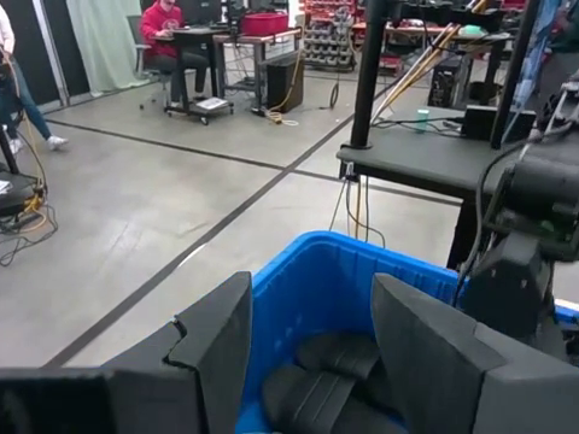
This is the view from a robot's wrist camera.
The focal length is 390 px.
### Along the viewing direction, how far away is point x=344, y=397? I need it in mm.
Around 556 millimetres.

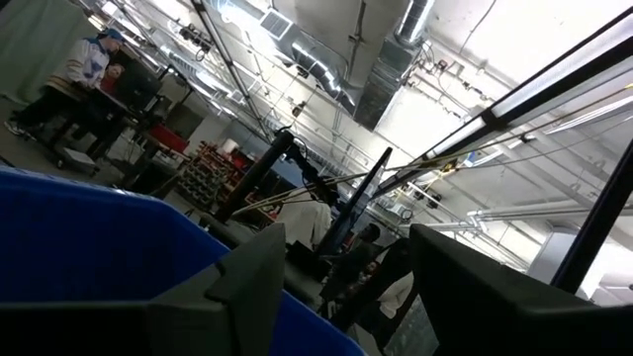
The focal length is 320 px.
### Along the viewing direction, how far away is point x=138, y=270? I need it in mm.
Around 510 millimetres.

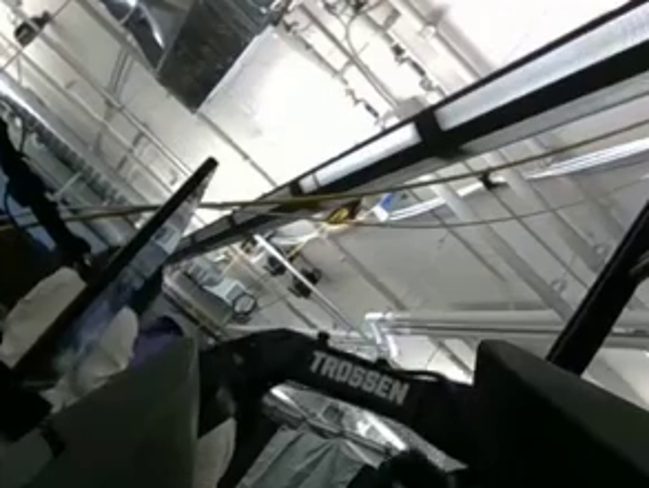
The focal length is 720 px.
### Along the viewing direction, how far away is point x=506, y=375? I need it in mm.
Around 94 millimetres.

